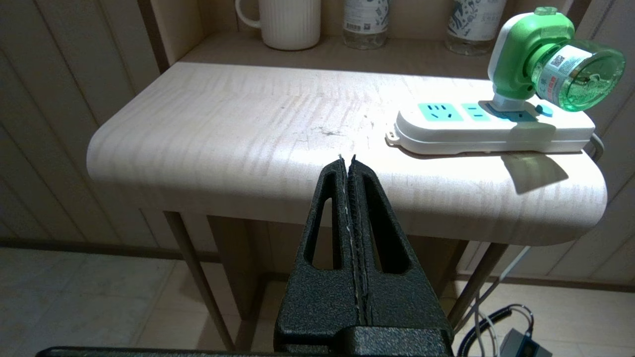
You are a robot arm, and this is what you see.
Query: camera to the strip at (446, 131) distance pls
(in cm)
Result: It's about 27.2 cm away.
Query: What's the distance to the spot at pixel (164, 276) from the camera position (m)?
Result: Looks like 1.079 m.
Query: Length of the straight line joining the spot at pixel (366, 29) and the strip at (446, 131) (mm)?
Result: About 268 mm apart.
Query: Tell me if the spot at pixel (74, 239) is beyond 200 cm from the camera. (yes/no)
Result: No
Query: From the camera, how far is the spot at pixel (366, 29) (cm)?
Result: Its depth is about 46.7 cm.
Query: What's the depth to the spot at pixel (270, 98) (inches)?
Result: It's 14.7 in away.
